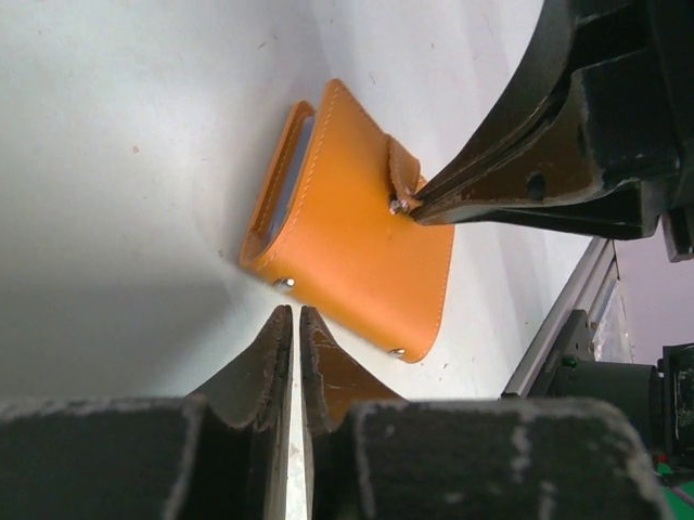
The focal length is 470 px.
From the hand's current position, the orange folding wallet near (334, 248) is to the right.
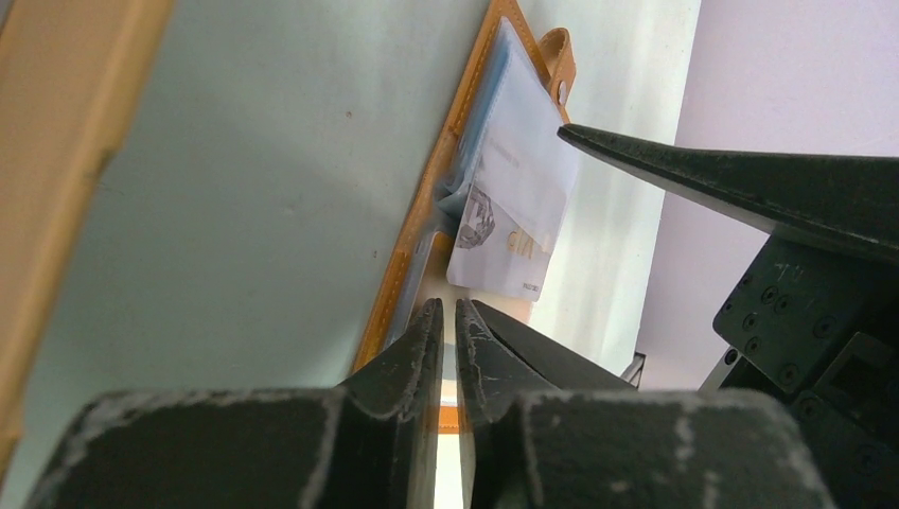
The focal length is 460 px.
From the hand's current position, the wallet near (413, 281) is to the left.
